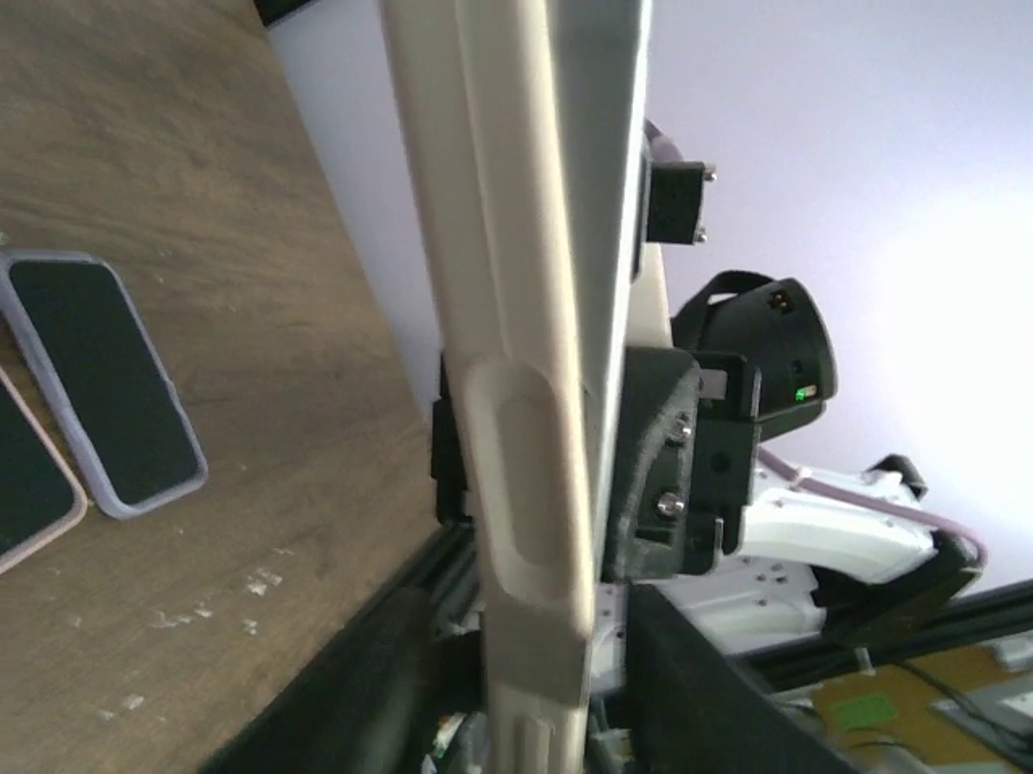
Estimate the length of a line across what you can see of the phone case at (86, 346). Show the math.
Real span ≈ 15.6 cm
Edges: (39, 251), (164, 503)
Apparent span = √((164 − 39)² + (503 − 251)²) = 281 px
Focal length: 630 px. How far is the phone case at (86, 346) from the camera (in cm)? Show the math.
Depth = focal length × real span / apparent span = 630 × 15.6 / 281 = 35.0 cm
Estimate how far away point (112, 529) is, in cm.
33.8
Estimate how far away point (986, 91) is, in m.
0.687
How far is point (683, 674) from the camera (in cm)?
6.7
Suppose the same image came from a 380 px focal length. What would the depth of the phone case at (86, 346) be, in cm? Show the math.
Depth = focal length × real span / apparent span = 380 × 15.6 / 281 = 21.1 cm
